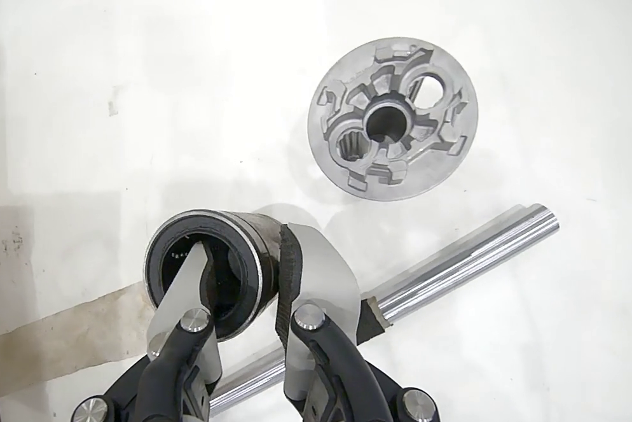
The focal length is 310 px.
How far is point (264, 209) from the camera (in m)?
0.17
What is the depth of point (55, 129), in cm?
20.9
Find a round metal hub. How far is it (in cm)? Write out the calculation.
Position in the image: (379, 138)
Edges: (308, 119), (477, 119)
Size in the image = 477 - 308 = 169 px
Real size ≈ 5.5 cm
Depth = focal length * real size / size in the image = 310 * 5.5 / 169 = 10.1 cm
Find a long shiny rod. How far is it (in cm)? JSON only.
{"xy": [517, 229], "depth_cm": 13.1}
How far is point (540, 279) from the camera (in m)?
0.14
